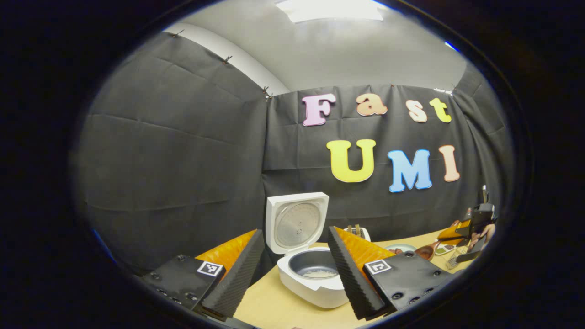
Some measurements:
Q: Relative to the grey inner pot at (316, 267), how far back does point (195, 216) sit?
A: The gap is 11.6cm.
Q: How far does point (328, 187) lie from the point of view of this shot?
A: That's 95.2cm.
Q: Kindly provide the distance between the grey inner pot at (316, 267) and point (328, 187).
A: Roughly 59.4cm in a straight line.
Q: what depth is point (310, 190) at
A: The camera is 99.7cm from point (310, 190).
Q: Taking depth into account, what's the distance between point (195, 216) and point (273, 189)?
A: Just about 62.1cm.
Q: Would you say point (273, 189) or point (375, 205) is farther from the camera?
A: Point (273, 189) is farther.
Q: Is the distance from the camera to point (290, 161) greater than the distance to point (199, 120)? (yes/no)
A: yes
